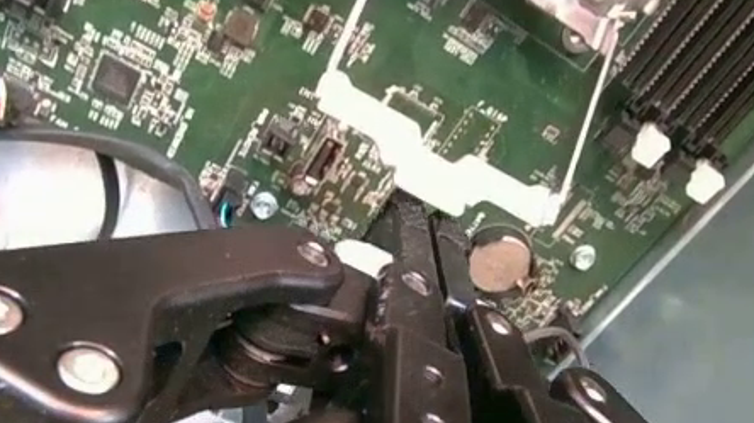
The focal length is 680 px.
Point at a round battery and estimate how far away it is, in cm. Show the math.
Pixel: (503, 259)
Opposite edges: (500, 226), (500, 293)
Apparent size = 293 − 226 = 67 px
True size ≈ 2.2 cm
Depth = focal length × true size ÷ apparent size = 680 × 2.2 ÷ 67 = 22.3 cm
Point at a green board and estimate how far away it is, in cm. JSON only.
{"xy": [136, 29], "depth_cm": 17.5}
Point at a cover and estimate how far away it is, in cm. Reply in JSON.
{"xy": [457, 174], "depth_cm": 14.5}
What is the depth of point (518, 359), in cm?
11.9
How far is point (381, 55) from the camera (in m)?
0.179
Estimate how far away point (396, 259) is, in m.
0.138
